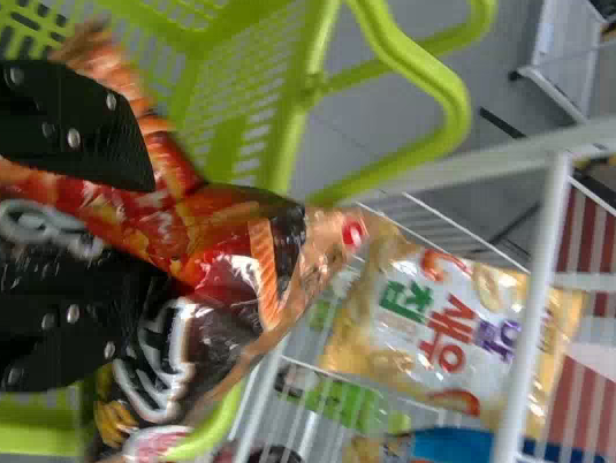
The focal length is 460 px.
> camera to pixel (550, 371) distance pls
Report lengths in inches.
18.3 inches.
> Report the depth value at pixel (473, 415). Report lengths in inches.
18.1 inches.
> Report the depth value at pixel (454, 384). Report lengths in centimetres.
46.1 centimetres.
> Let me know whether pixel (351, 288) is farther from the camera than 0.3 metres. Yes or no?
Yes.
